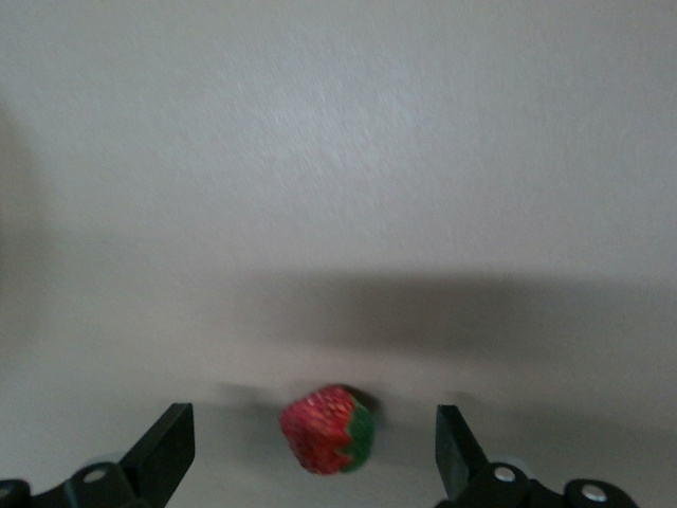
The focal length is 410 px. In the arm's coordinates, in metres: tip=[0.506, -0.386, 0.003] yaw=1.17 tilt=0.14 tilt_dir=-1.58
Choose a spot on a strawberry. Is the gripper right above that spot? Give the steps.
Strawberry: pixel (328, 428)
Spot straight below the gripper: (316, 413)
Gap right in the picture ≈ 0.006 m
Gap up in the picture ≈ -0.002 m
Picture right, in the arm's axes = (cos(yaw), sin(yaw)) = (cos(1.17), sin(1.17)) = (0.390, 0.921)
Picture up, in the arm's axes = (-sin(yaw), cos(yaw)) = (-0.921, 0.390)
Move = gap right × picture right + gap up × picture up = 0.006 × (0.390, 0.921) + (-0.002) × (-0.921, 0.390) = (0.004, 0.005) m
Target = tip + move = (0.506, -0.386) + (0.004, 0.005) = (0.510, -0.381) m
Length of the move = √(0.004² + 0.005²) = 0.006 m
Lined up (within 0.02 m)? 0.006 < 0.02, so yes
